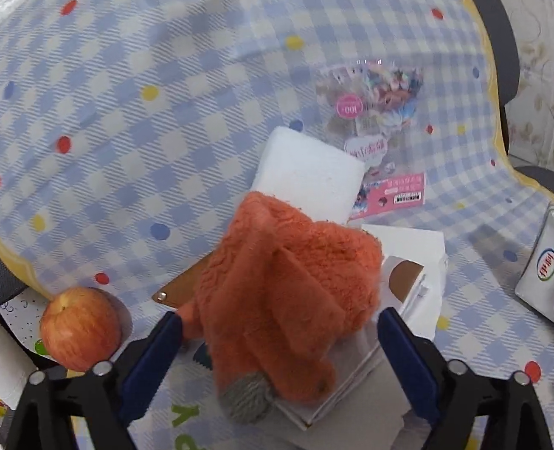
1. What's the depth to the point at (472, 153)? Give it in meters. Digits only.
0.244
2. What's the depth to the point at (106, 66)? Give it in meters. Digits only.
0.119
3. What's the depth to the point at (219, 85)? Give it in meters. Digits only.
0.157
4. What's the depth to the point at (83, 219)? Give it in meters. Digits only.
0.157
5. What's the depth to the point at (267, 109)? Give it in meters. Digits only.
0.178
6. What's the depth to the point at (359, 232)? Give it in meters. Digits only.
0.150
